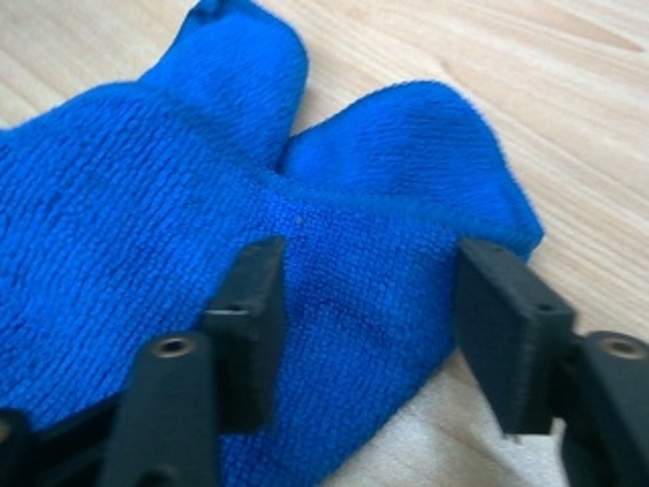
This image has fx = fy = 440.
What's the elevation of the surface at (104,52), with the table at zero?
about 0.0 cm
